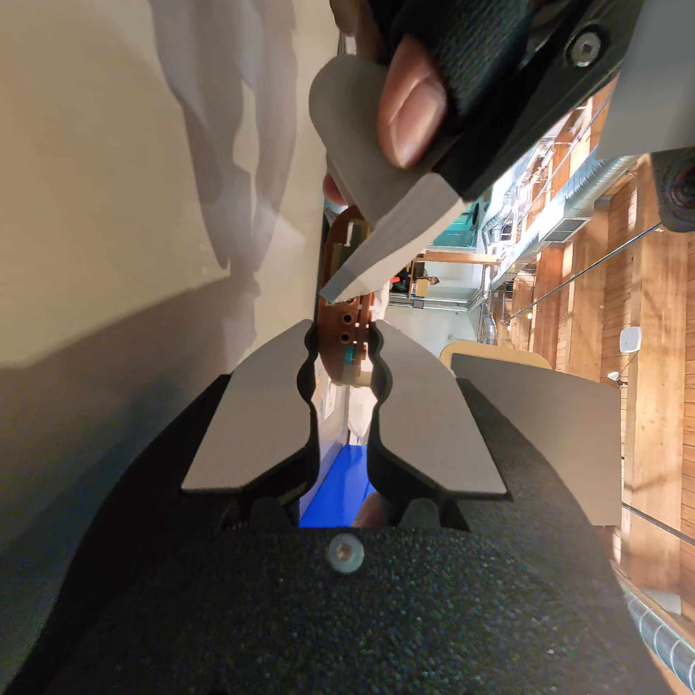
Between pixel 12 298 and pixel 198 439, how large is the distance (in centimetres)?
4.6

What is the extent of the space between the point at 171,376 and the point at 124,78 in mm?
82

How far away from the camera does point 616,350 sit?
381.5 cm

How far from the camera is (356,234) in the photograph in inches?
4.52

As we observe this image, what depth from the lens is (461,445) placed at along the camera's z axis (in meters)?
0.074

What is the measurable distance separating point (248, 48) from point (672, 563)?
4.397m

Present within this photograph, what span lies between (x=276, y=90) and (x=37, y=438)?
6.63 inches

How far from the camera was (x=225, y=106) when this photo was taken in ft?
0.367

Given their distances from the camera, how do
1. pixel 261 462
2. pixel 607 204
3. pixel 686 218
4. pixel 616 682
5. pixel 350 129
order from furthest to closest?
1. pixel 607 204
2. pixel 686 218
3. pixel 350 129
4. pixel 261 462
5. pixel 616 682

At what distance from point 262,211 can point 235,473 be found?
12.6 cm

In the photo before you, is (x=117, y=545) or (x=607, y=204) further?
(x=607, y=204)

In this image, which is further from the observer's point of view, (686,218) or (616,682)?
(686,218)

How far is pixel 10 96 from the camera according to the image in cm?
5.5

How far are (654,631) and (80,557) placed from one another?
329.4cm

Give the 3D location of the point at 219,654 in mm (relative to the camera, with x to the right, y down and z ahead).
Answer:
(-17, 40, 40)

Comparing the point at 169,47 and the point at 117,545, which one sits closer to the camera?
the point at 117,545

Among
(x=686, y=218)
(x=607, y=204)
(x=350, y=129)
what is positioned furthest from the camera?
(x=607, y=204)

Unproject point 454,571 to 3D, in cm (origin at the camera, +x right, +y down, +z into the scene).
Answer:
(1.7, 3.6, 4.8)

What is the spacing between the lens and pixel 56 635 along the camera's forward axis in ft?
0.142

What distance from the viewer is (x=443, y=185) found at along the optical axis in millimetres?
84

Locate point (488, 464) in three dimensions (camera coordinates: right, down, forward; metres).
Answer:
(0.032, 0.027, 0.069)

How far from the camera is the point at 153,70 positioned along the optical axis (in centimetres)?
8.2

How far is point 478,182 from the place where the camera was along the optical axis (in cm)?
8.2
